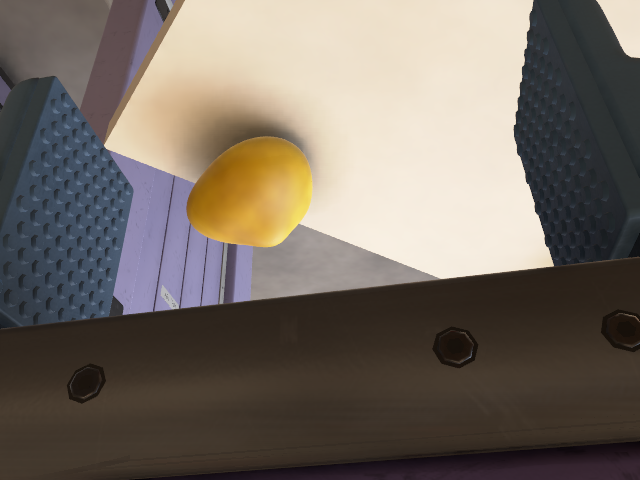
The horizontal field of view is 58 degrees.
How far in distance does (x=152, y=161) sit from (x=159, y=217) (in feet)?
1.236

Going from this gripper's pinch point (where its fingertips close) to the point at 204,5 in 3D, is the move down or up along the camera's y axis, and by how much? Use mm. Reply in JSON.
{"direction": "up", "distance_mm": 130}

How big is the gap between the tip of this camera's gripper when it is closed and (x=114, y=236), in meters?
0.053

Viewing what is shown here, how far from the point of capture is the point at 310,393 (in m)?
0.063

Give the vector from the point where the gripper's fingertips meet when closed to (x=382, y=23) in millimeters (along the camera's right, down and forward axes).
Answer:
(48, -123, 278)

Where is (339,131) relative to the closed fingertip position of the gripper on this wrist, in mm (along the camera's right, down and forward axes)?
(21, -63, 364)

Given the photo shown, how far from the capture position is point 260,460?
0.060 metres

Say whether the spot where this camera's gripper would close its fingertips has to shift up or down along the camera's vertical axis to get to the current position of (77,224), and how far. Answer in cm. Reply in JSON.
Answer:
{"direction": "down", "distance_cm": 2.6}

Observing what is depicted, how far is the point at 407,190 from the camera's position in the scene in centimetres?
56.0

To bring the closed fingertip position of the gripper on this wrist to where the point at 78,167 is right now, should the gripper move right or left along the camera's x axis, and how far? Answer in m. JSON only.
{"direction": "left", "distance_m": 0.047}

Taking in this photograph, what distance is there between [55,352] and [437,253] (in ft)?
1.988

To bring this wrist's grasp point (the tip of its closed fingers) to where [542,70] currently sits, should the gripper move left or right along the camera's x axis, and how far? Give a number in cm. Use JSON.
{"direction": "right", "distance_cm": 4.5}

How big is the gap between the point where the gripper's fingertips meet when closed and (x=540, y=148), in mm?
51

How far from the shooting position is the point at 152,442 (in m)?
0.063

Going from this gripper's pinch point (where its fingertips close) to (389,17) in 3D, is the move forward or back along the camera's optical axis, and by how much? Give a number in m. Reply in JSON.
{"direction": "forward", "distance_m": 0.275}

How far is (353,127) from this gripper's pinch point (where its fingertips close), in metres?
0.368

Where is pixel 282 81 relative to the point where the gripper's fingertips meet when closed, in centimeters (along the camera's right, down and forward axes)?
(-2.5, -9.3, 31.9)

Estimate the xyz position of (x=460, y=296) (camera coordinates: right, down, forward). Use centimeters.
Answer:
(1.6, 0.7, 6.6)

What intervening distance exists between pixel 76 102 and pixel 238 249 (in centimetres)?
56.9

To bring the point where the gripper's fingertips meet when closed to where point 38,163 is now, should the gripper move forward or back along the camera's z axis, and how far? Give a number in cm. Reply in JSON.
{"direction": "back", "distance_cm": 2.0}
